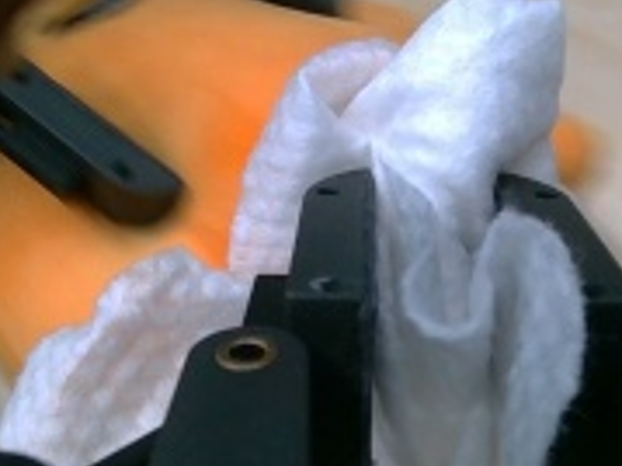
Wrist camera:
Depth estimate for the bunched white wipe located at 470,109, please. Reply in plain English. -> Maybe 10.1 centimeters.
Which has the larger distance to the camera, the point at 130,429 or the point at 234,380? Reply in plain English. -> The farther one is the point at 130,429.
What depth would a depth sensor at the camera report for the point at 46,394? Reply in plain English. -> It's roughly 9.5 centimeters from the lens.
Compare the depth of the point at 109,57 and the point at 481,415; which is closer to the camera? Reply in plain English. -> The closer one is the point at 481,415.
